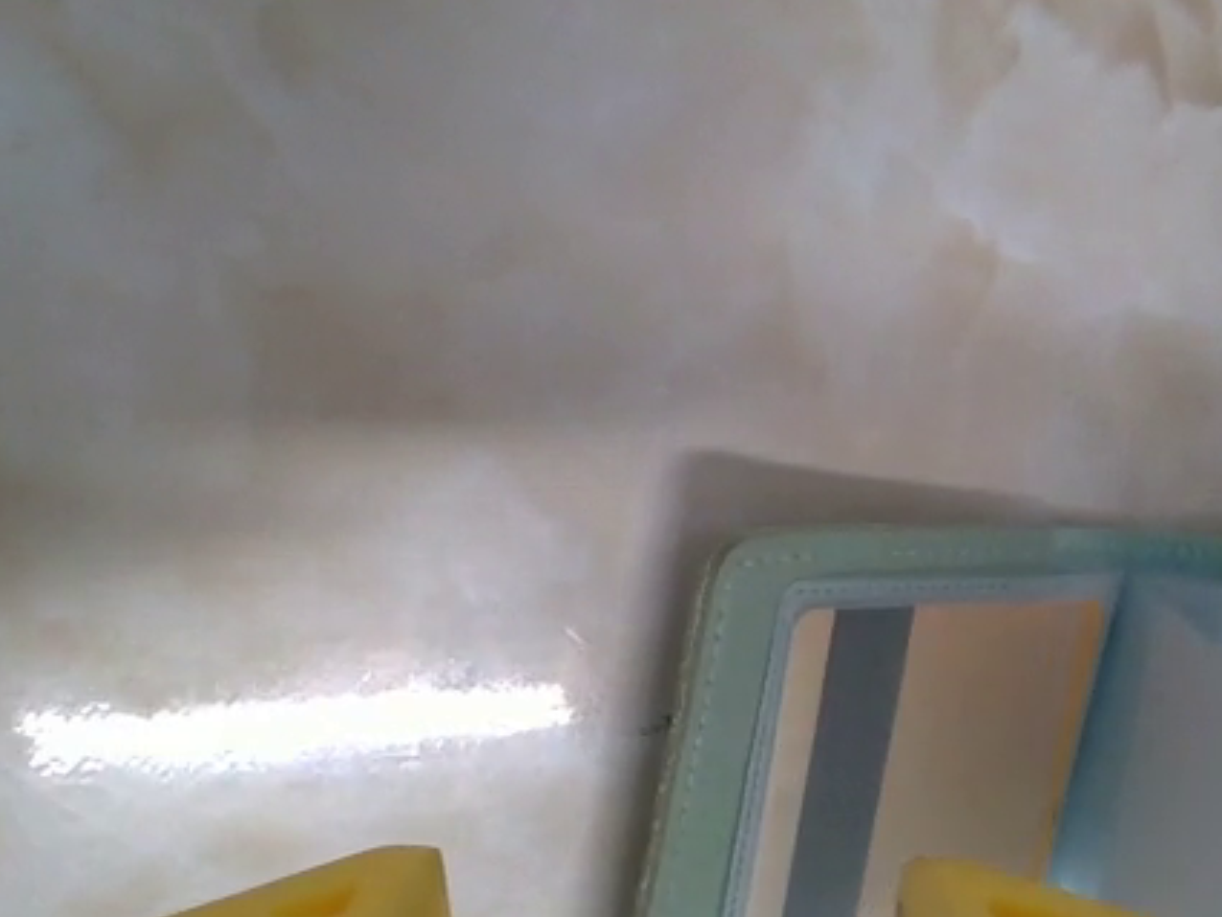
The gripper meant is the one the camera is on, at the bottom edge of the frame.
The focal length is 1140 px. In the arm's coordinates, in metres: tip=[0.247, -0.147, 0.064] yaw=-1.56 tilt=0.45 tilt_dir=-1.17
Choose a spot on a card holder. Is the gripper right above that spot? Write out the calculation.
Card holder: at (728, 748)
Going straight down, the gripper lands at: (501, 659)
Offset right in the picture ≈ 0.028 m
Offset up in the picture ≈ -0.015 m
Picture right, in the arm's axes = (cos(yaw), sin(yaw)) = (cos(-1.56), sin(-1.56)) = (0.011, -1.000)
Picture up, in the arm's axes = (-sin(yaw), cos(yaw)) = (1.000, 0.011)
Move = offset right × picture right + offset up × picture up = 0.028 × (0.011, -1.000) + (-0.015) × (1.000, 0.011) = (-0.015, -0.028) m
New position = tip + move = (0.247, -0.147) + (-0.015, -0.028) = (0.232, -0.175) m
Length of the move = √((-0.015)² + (-0.028)²) = 0.032 m
Lined up (within 0.02 m)? 0.032 ≥ 0.02, so no
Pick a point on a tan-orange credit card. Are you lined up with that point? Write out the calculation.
Tan-orange credit card: at (987, 717)
Going straight down, the gripper lands at: (501, 659)
Offset right in the picture ≈ 0.070 m
Offset up in the picture ≈ -0.019 m
Picture right, in the arm's axes = (cos(yaw), sin(yaw)) = (cos(-1.56), sin(-1.56)) = (0.011, -1.000)
Picture up, in the arm's axes = (-sin(yaw), cos(yaw)) = (1.000, 0.011)
Move = offset right × picture right + offset up × picture up = 0.070 × (0.011, -1.000) + (-0.019) × (1.000, 0.011) = (-0.018, -0.070) m
New position = tip + move = (0.247, -0.147) + (-0.018, -0.070) = (0.229, -0.217) m
Length of the move = √((-0.018)² + (-0.070)²) = 0.072 m
Lined up (within 0.02 m)? 0.072 ≥ 0.02, so no
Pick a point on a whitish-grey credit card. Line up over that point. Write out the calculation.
Whitish-grey credit card: at (1217, 777)
Going straight down, the gripper lands at: (501, 659)
Offset right in the picture ≈ 0.103 m
Offset up in the picture ≈ -0.029 m
Picture right, in the arm's axes = (cos(yaw), sin(yaw)) = (cos(-1.56), sin(-1.56)) = (0.011, -1.000)
Picture up, in the arm's axes = (-sin(yaw), cos(yaw)) = (1.000, 0.011)
Move = offset right × picture right + offset up × picture up = 0.103 × (0.011, -1.000) + (-0.029) × (1.000, 0.011) = (-0.028, -0.103) m
New position = tip + move = (0.247, -0.147) + (-0.028, -0.103) = (0.219, -0.250) m
Length of the move = √((-0.028)² + (-0.103)²) = 0.107 m
Lined up before moving (within 0.02 m)? 0.107 ≥ 0.02, so no
